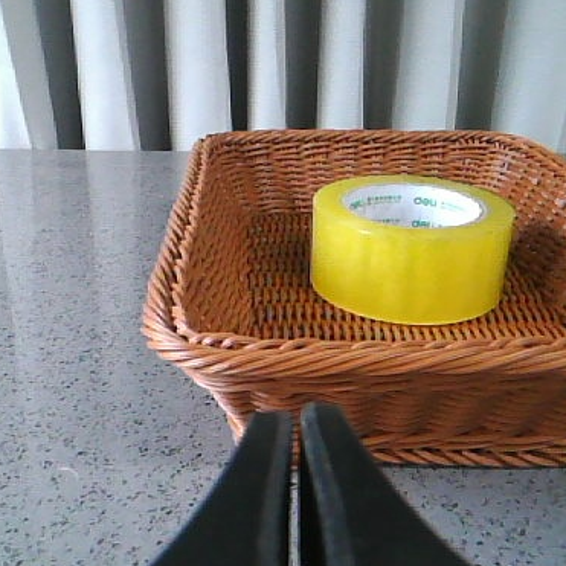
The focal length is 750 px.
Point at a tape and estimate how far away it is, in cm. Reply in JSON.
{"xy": [409, 247], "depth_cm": 37.4}
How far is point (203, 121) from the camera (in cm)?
75.5
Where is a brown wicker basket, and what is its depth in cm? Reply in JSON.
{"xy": [409, 385], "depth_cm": 26.4}
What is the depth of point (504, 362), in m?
0.255
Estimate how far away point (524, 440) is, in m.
0.299
